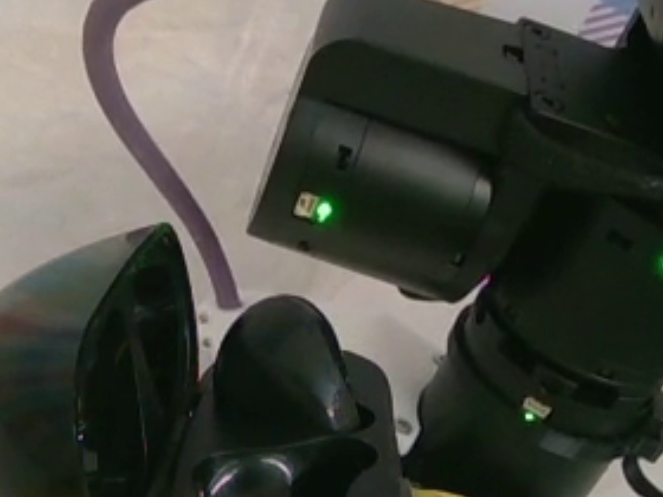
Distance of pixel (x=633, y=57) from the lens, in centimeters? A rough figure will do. Roughly 25 centimeters from the viewpoint.
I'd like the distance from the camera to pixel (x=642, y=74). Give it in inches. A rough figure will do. Pixel (x=642, y=74) sits about 10 inches away.
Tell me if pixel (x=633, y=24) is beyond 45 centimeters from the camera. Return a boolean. False
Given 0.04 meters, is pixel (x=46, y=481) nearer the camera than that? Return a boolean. False
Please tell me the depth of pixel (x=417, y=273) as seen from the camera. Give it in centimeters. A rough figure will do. Depth: 24 centimeters.
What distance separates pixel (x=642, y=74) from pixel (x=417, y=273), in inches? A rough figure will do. ~3 inches
